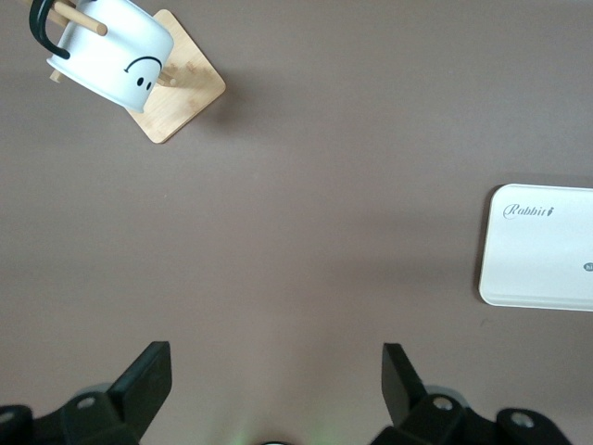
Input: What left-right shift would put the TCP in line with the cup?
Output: 15.8 cm to the left, roughly.
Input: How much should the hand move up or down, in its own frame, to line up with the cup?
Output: Moving 19.7 cm up aligns it.
